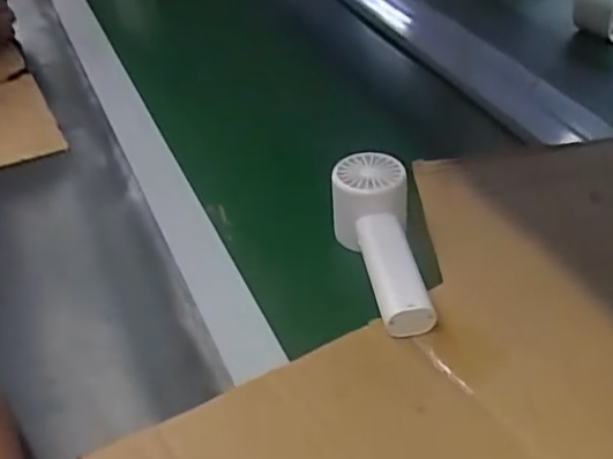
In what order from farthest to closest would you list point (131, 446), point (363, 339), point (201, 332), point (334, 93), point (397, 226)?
point (334, 93) > point (201, 332) > point (397, 226) > point (363, 339) > point (131, 446)

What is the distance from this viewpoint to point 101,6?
3.543 feet

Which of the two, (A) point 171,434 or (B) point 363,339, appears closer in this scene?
(A) point 171,434

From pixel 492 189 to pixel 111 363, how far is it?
1.115ft

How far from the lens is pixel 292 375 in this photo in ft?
1.277

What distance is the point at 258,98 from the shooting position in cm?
103.0

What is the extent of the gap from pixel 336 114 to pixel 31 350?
56.3cm

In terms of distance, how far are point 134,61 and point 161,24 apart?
0.091 m

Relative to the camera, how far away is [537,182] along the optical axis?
53.2 centimetres

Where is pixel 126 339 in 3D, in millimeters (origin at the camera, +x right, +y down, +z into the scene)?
(-141, 90, 537)

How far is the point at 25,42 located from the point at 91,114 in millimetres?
210

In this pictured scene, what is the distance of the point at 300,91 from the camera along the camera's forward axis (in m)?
1.004

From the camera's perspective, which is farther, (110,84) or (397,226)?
(110,84)

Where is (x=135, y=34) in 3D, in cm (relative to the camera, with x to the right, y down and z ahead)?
(-24.6, -28.4, 106.9)

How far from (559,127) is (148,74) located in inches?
25.43

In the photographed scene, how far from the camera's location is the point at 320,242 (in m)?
0.754

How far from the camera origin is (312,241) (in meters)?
0.761

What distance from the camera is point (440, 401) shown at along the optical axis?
14.79 inches

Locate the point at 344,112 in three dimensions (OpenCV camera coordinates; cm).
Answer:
(5.9, -16.3, 96.7)

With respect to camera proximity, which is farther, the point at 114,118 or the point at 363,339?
the point at 114,118

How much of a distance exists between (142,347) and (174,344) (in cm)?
2.6

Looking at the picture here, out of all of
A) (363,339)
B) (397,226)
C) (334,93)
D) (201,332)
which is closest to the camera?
(363,339)

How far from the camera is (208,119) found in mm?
1098
